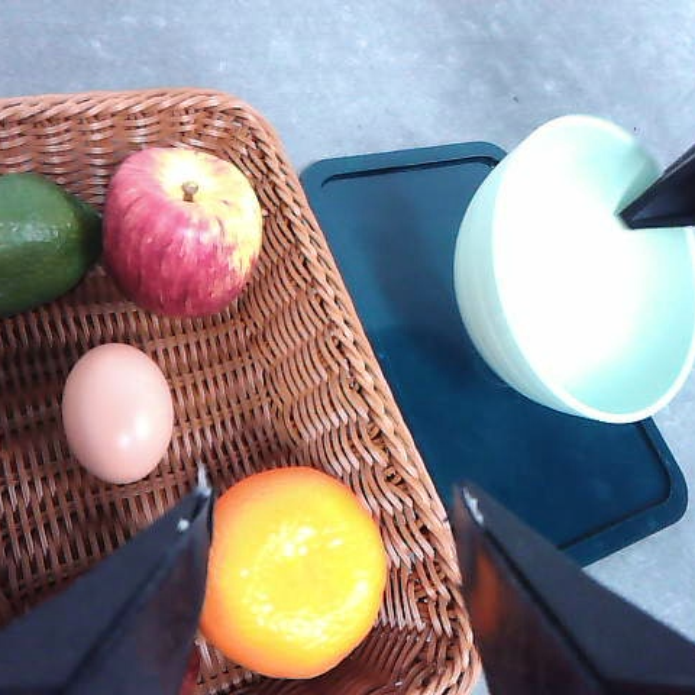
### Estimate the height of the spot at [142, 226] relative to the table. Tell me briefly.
Its height is 7.5 cm.

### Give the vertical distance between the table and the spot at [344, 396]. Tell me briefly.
It's 4.9 cm up.

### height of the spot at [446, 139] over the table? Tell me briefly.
Its height is 0.0 cm.

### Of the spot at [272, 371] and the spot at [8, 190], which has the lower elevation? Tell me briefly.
The spot at [272, 371] is lower.

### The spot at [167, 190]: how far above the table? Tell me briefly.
Its height is 7.8 cm.

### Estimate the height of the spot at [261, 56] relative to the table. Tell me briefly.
It's 0.0 cm up.

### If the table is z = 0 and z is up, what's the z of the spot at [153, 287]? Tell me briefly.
It's 5.1 cm up.

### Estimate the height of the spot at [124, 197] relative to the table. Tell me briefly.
It's 7.5 cm up.

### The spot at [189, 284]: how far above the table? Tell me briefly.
It's 5.8 cm up.

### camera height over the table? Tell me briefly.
It's 31.5 cm up.

